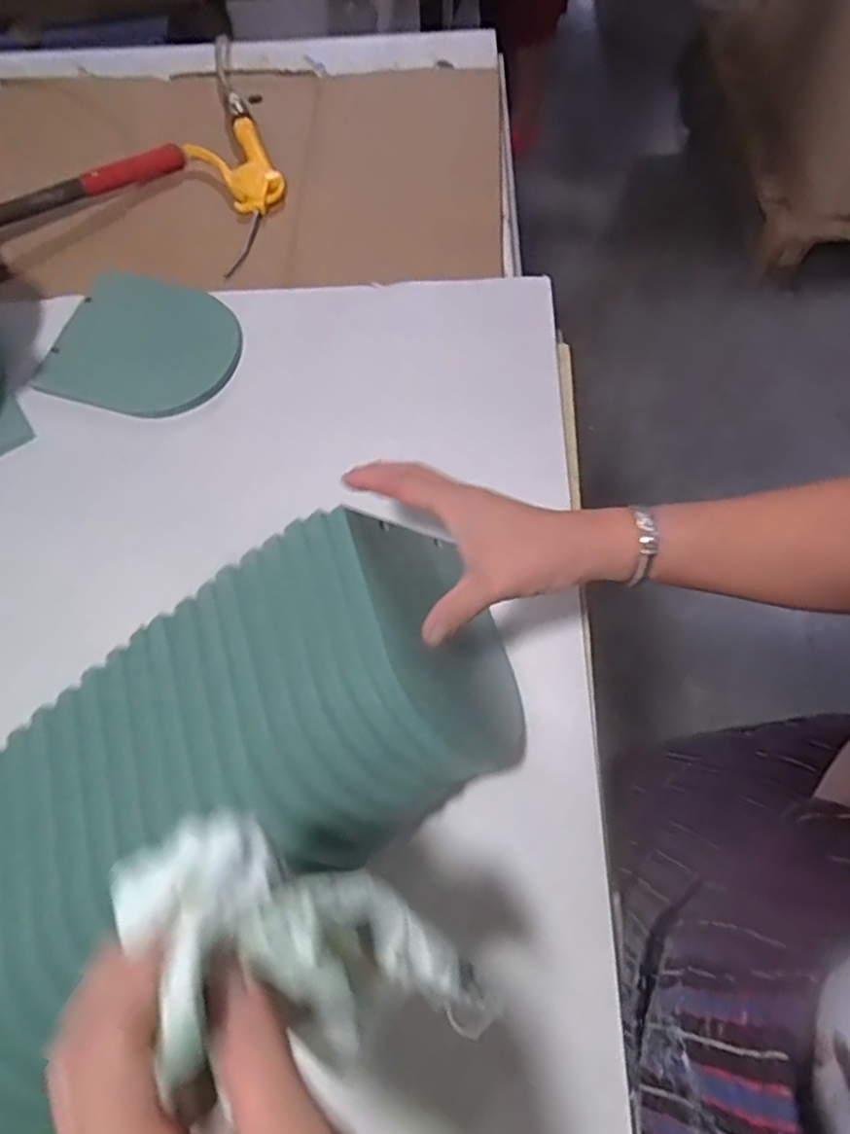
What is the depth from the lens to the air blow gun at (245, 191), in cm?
73.5
